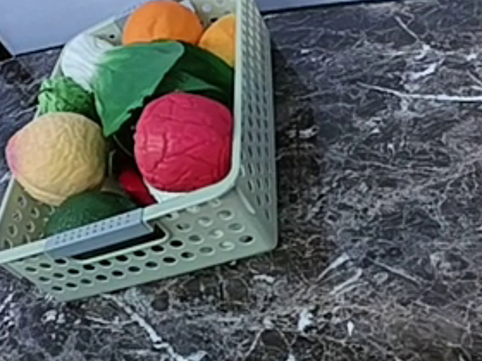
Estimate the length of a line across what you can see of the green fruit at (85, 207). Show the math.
Real size ≈ 5.8 cm
Edges: (49, 220), (121, 196)
Size in pixels = sqrt((121 - 49)^2 + (220 - 196)^2) = 76 px
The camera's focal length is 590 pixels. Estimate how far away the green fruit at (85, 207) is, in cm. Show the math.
Distance from the camera = focal length * real size / size in pixels = 590 * 5.8 / 76 = 45.0 cm
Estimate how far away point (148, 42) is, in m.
0.464
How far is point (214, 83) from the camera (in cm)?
43.3
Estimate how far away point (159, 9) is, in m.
0.514
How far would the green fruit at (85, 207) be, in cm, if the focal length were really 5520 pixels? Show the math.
Distance from the camera = focal length * real size / size in pixels = 5520 * 5.8 / 76 = 421.3 cm
